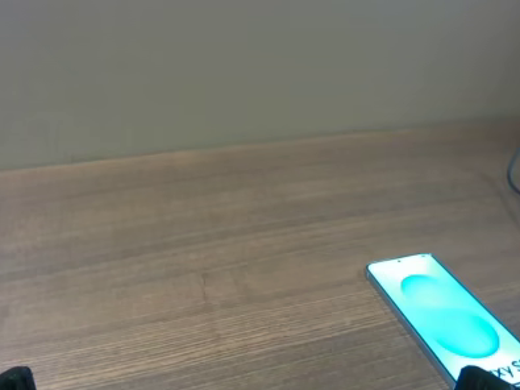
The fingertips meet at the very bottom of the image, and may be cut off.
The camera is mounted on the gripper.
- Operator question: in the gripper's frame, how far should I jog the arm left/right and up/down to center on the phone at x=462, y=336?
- 162 mm to the right, 135 mm down
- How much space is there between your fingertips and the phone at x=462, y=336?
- roughly 280 mm
